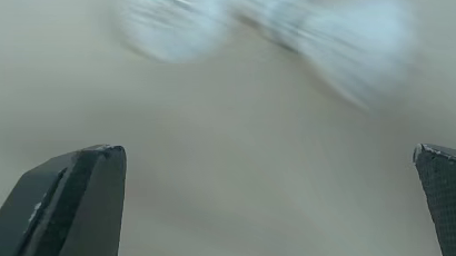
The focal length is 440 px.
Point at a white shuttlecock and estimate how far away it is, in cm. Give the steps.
Position in the image: (176, 0)
Opposite edges: (124, 8), (228, 8)
Span in pixels = 228 - 124 = 104 px
Real span ≈ 6.4 cm
Distance from the camera = focal length × real span / span in pixels = 440 × 6.4 / 104 = 27.1 cm
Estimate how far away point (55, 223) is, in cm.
6.3
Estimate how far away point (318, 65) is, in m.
0.238
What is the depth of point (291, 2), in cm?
29.4
